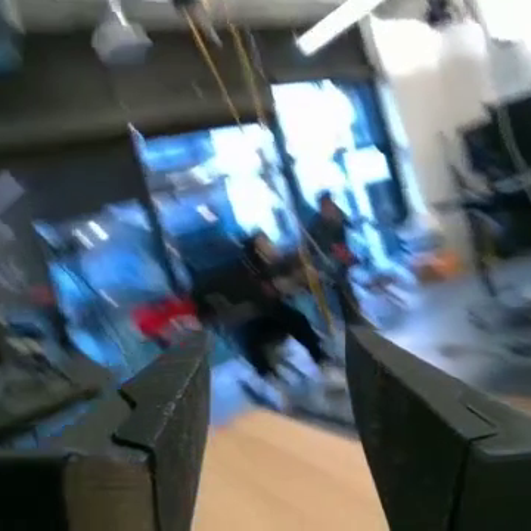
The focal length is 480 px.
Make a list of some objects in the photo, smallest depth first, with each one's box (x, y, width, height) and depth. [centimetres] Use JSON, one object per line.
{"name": "wooden desk", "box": [193, 410, 195, 121], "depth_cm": 48.2}
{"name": "red object", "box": [133, 298, 63, 41], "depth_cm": 299.9}

